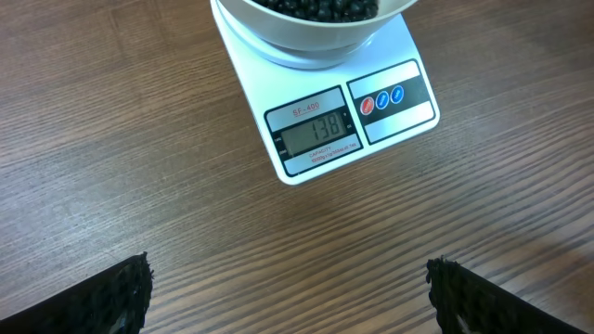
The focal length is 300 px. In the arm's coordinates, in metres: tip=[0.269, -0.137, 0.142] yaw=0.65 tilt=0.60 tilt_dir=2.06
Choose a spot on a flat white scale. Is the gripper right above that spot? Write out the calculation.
Flat white scale: pixel (325, 93)
Where the gripper would land: (275, 233)
Offset right in the picture ≈ 0.037 m
Offset up in the picture ≈ 0.113 m
Picture right, in the arm's axes = (cos(yaw), sin(yaw)) = (cos(0.65), sin(0.65)) = (0.796, 0.605)
Picture up, in the arm's axes = (-sin(yaw), cos(yaw)) = (-0.605, 0.796)
Move = offset right * picture right + offset up * picture up = 0.037 * (0.796, 0.605) + 0.113 * (-0.605, 0.796) = (-0.039, 0.112) m
Target = tip + move = (0.269, -0.137) + (-0.039, 0.112) = (0.230, -0.025) m
Distance to move = sqrt((-0.039)^2 + 0.112^2) = 0.119 m
Lined up (within 0.02 m)? 0.119 >= 0.02, so no
